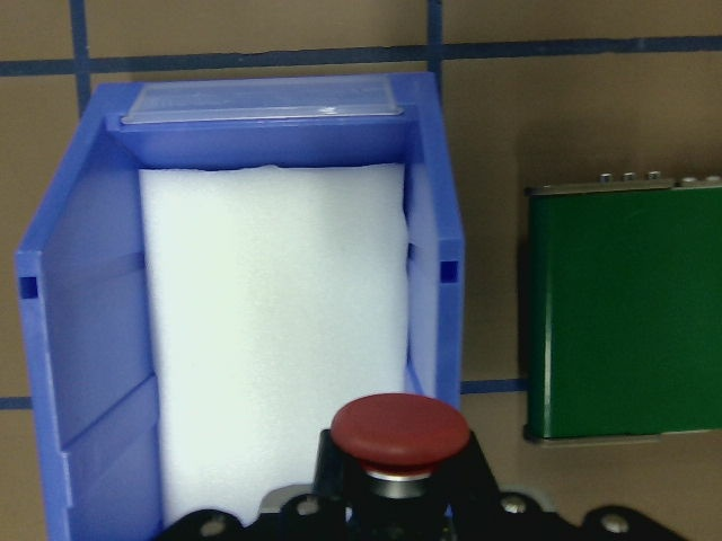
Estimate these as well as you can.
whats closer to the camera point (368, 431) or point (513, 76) I'd say point (368, 431).
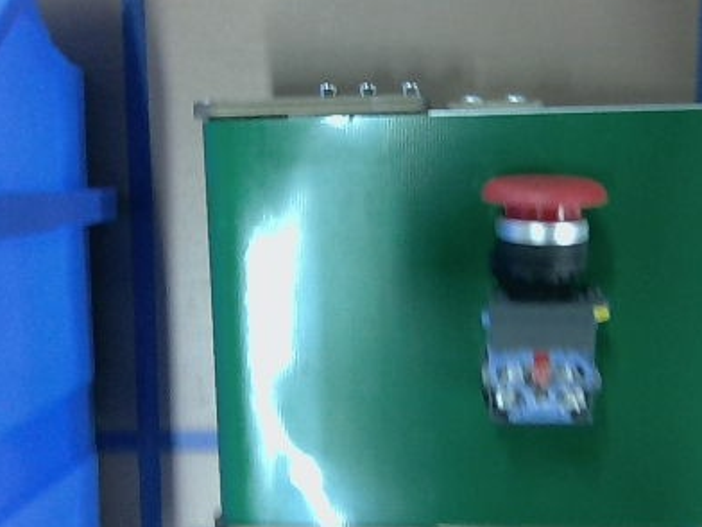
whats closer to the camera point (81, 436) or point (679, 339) I'd say point (679, 339).
